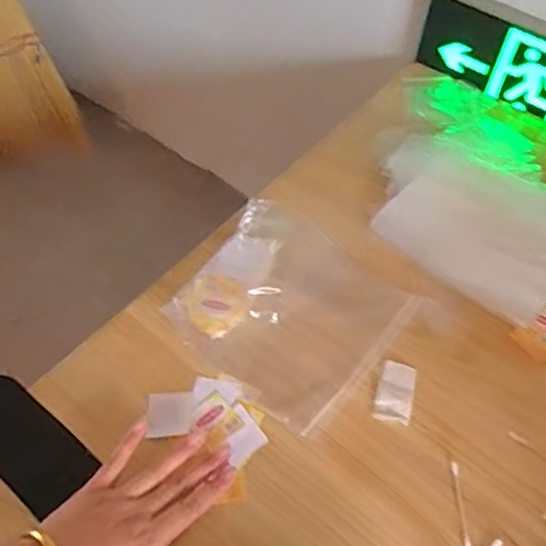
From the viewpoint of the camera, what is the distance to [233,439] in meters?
0.52

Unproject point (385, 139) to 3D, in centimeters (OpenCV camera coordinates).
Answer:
(13.8, -16.4, 73.5)

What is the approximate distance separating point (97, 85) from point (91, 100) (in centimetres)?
3.9

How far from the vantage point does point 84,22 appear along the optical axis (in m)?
1.24

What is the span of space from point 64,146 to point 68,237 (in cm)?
21.0

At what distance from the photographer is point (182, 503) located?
46.6cm

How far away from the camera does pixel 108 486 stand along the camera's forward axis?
1.525 feet

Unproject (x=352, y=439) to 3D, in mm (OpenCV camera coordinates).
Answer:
(70, 146, 526)

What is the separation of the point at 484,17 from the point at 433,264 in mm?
356

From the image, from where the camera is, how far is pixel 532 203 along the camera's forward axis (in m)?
0.65

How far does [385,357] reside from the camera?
57.2 cm

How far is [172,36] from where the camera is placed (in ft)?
4.22

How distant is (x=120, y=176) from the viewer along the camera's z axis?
138.7 centimetres

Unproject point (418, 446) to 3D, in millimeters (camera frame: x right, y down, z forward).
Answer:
(127, 151, 525)

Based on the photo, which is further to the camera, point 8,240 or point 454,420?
point 8,240

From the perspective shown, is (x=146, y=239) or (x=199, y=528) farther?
(x=146, y=239)

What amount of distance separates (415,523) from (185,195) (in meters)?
0.99

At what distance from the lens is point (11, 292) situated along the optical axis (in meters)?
1.31

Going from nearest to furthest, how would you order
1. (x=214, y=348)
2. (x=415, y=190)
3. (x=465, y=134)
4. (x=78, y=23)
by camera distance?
1. (x=214, y=348)
2. (x=415, y=190)
3. (x=465, y=134)
4. (x=78, y=23)

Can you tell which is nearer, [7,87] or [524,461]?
[524,461]

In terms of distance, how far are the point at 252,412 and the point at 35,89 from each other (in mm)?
1040

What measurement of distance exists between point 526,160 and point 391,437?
0.40m

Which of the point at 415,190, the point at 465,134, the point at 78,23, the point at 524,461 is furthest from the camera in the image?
the point at 78,23
